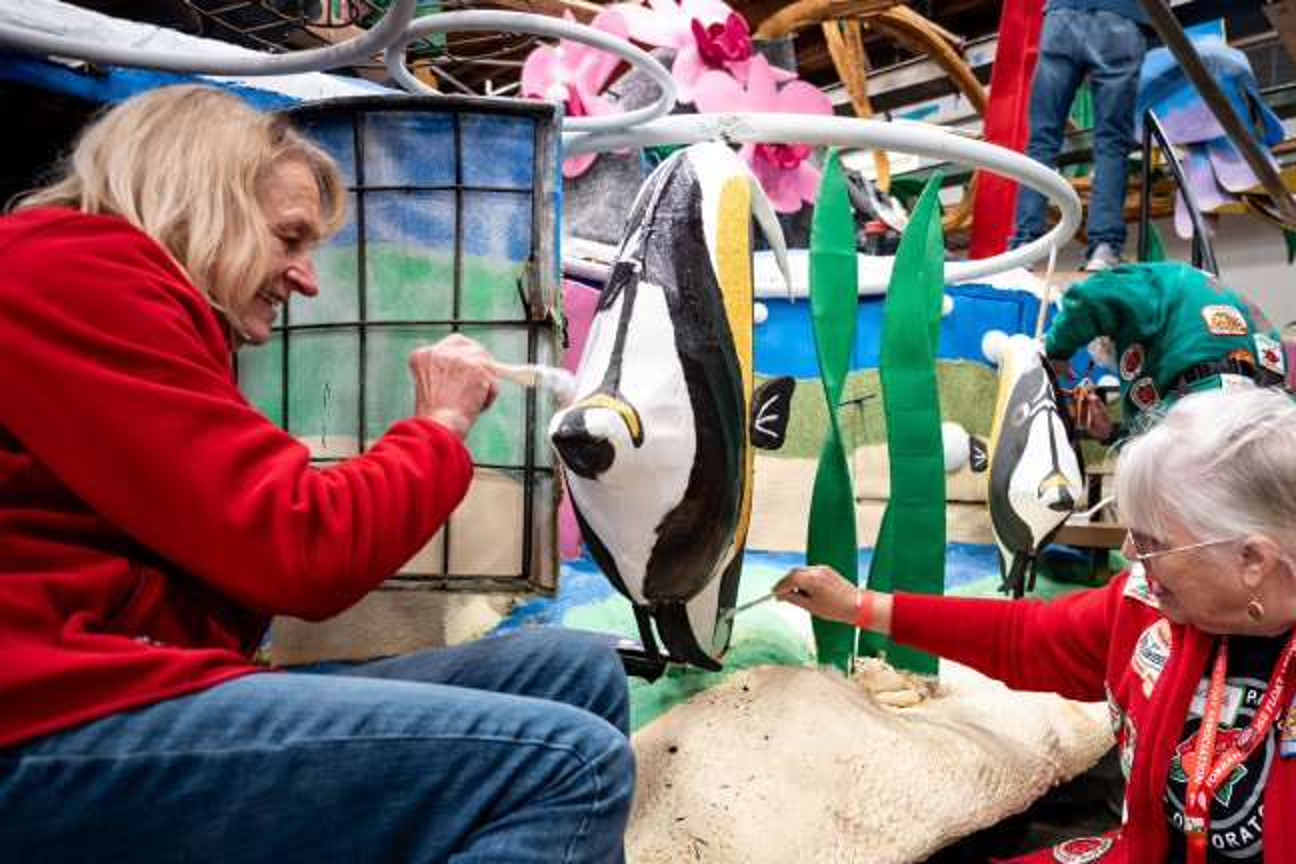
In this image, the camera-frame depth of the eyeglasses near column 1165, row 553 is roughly 4.5 ft.
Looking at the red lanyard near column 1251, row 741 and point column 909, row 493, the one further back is point column 909, row 493.
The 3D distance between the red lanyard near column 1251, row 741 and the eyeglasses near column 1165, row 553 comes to 0.8 ft.
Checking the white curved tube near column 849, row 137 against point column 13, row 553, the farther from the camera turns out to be the white curved tube near column 849, row 137.
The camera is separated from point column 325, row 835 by 3.2 ft.
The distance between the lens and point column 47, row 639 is 2.9 ft.
